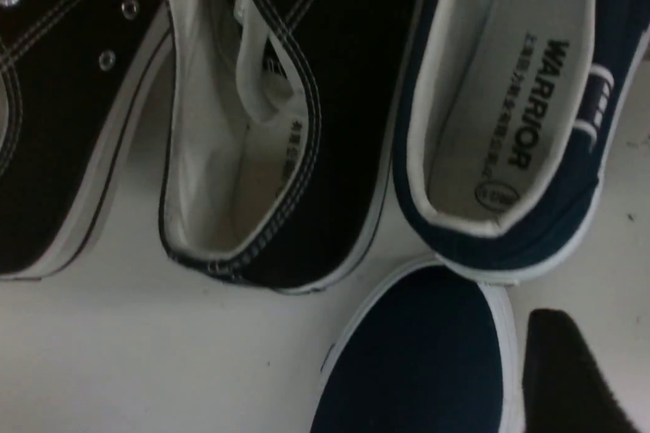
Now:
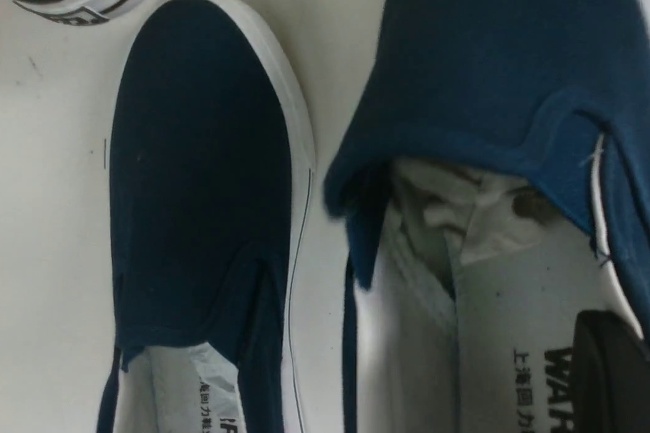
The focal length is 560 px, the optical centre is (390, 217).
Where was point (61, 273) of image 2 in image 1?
out of view
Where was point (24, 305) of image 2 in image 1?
out of view
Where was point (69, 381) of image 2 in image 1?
out of view
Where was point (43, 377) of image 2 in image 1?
out of view
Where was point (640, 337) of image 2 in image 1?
on the gripper
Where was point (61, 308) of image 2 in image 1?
out of view
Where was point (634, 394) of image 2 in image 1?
on the gripper
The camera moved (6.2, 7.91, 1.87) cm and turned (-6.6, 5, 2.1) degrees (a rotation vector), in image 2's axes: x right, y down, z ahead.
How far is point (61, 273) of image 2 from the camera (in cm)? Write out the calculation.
Same point in image 1: out of view, so can't triangulate
Depth ≈ 30.6 cm
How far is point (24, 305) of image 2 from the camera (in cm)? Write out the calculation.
Same point in image 1: out of view, so can't triangulate
Depth ≈ 31.0 cm
